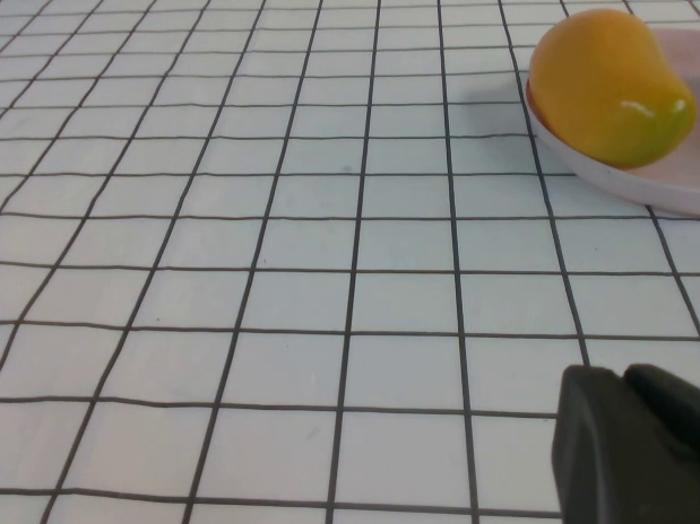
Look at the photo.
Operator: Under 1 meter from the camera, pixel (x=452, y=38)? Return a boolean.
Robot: true
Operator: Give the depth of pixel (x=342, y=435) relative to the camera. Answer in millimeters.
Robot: 257
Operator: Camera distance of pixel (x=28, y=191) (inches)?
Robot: 15.5
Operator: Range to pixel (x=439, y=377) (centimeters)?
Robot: 27.5
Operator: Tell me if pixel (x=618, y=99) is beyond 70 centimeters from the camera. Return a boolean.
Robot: false
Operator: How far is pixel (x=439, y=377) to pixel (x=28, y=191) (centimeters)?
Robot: 26.3
